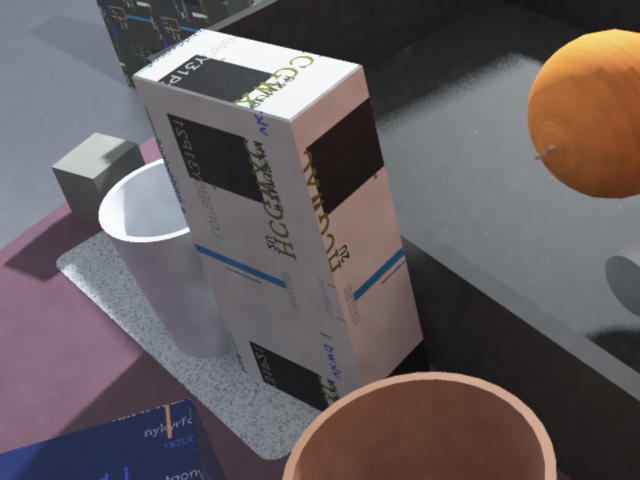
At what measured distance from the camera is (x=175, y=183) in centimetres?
43.0

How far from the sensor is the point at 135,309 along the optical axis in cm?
55.4

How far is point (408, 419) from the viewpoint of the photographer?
328mm

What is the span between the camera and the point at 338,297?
15.62 inches

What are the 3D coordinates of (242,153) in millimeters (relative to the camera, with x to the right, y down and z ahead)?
(-28, -31, 381)

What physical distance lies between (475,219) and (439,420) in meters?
0.232

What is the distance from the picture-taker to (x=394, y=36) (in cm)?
69.7

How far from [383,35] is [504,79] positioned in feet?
0.301

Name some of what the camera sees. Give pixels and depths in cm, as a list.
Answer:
- cube [95, 172]: 60.0 cm

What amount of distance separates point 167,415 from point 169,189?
15.7 cm

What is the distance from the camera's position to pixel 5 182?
195.4 cm

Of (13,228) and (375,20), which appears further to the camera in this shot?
(13,228)

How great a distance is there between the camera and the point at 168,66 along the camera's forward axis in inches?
15.77

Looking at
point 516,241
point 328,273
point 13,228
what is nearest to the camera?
point 328,273

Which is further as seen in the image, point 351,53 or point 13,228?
point 13,228

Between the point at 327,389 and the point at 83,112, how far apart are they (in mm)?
1751

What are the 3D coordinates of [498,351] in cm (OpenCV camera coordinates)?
(6.9, 4.3, 40.8)

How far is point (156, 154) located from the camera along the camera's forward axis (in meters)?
0.675
